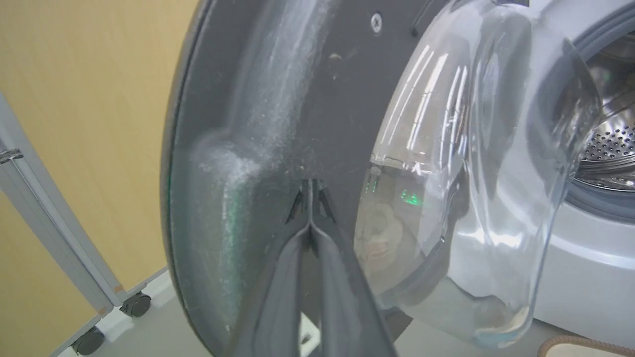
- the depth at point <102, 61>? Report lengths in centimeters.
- about 43.9 centimeters
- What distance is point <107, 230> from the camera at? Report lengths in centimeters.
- about 53.1 centimeters
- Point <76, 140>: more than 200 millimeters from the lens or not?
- yes
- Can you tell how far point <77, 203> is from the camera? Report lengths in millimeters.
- about 473 millimeters
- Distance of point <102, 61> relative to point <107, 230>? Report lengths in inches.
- about 14.2 inches
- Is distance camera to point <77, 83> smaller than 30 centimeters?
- no
